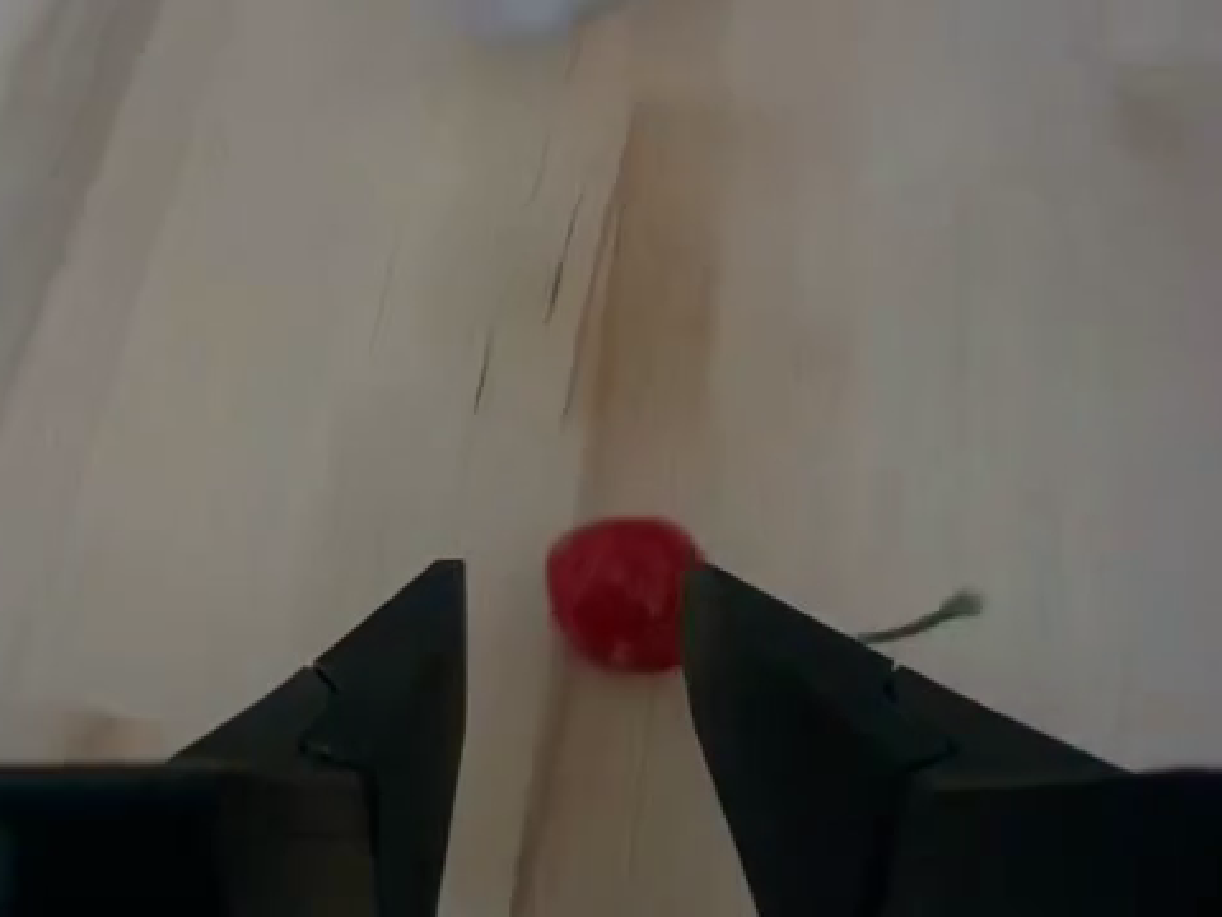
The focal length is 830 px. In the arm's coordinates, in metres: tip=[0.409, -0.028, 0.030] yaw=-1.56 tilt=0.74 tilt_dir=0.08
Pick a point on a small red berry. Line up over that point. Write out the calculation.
Small red berry: pixel (625, 594)
Where the gripper would land: (570, 648)
Gap right in the image ≈ 0.008 m
Gap up in the image ≈ 0.007 m
Image right, in the arm's axes = (cos(yaw), sin(yaw)) = (cos(-1.56), sin(-1.56)) = (0.011, -1.000)
Image up, in the arm's axes = (-sin(yaw), cos(yaw)) = (1.000, 0.011)
Move = gap right · image right + gap up · image up = 0.008 · (0.011, -1.000) + 0.007 · (1.000, 0.011) = (0.007, -0.008) m
Target = tip + move = (0.409, -0.028) + (0.007, -0.008) = (0.416, -0.036) m
Distance to move = √(0.007² + (-0.008)²) = 0.011 m
Lined up before the move (within 0.02 m)? 0.011 < 0.02, so yes
